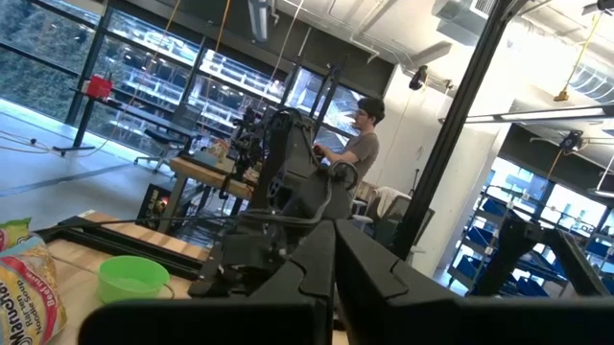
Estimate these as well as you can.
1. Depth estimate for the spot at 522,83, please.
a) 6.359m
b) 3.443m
b
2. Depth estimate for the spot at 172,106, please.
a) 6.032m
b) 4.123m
b
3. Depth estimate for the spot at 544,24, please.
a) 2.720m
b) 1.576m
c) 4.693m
a
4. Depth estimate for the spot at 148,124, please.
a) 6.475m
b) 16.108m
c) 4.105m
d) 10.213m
c
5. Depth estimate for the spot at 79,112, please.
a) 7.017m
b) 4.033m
b
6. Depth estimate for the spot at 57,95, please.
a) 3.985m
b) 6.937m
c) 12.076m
a
